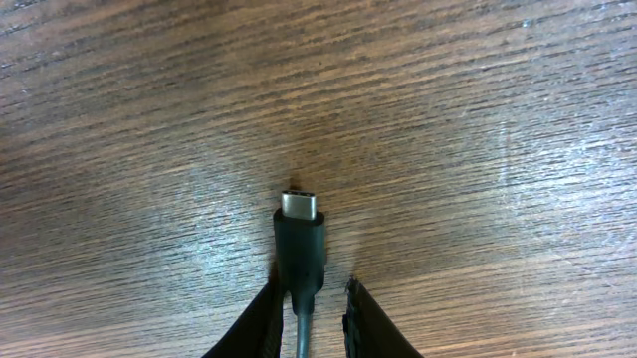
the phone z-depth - no phone in this image
the charger range from camera - 8.1 cm
